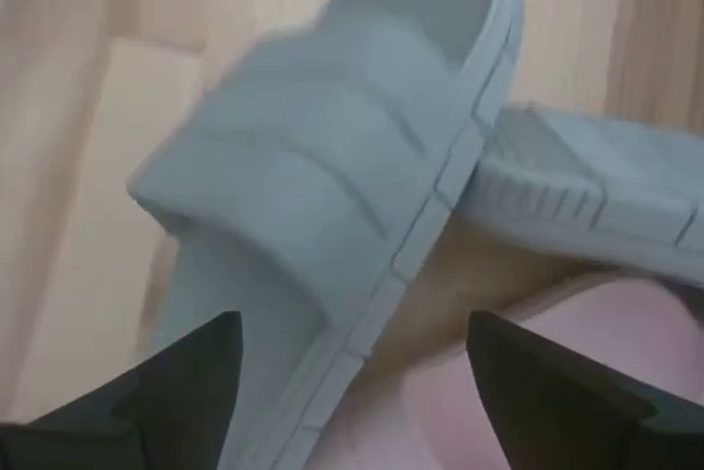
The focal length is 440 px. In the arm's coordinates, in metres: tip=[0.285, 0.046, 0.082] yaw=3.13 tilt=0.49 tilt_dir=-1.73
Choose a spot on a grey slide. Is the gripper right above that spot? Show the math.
Grey slide: at (303, 184)
Spot straight below the gripper: (353, 321)
Gap right in the image ≈ -0.015 m
Gap up in the image ≈ 0.037 m
Image right, in the arm's axes = (cos(yaw), sin(yaw)) = (cos(3.13), sin(3.13)) = (-1.000, 0.012)
Image up, in the arm's axes = (-sin(yaw), cos(yaw)) = (-0.012, -1.000)
Move = gap right × image right + gap up × image up = -0.015 × (-1.000, 0.012) + 0.037 × (-0.012, -1.000) = (0.015, -0.037) m
Target = tip + move = (0.285, 0.046) + (0.015, -0.037) = (0.300, 0.009) m
Length of the move = √(0.015² + (-0.037)²) = 0.040 m
Lined up (within 0.02 m)? 0.040 ≥ 0.02, so no
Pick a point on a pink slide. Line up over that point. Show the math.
Pink slide: at (638, 341)
Spot straight below the gripper: (353, 321)
Gap right in the image ≈ 0.144 m
Gap up in the image ≈ -0.011 m
Image right, in the arm's axes = (cos(yaw), sin(yaw)) = (cos(3.13), sin(3.13)) = (-1.000, 0.012)
Image up, in the arm's axes = (-sin(yaw), cos(yaw)) = (-0.012, -1.000)
Move = gap right × image right + gap up × image up = 0.144 × (-1.000, 0.012) + (-0.011) × (-0.012, -1.000) = (-0.144, 0.013) m
Target = tip + move = (0.285, 0.046) + (-0.144, 0.013) = (0.141, 0.059) m
Length of the move = √((-0.144)² + 0.013²) = 0.145 m
Already lined up (within 0.02 m)? 0.145 ≥ 0.02, so no
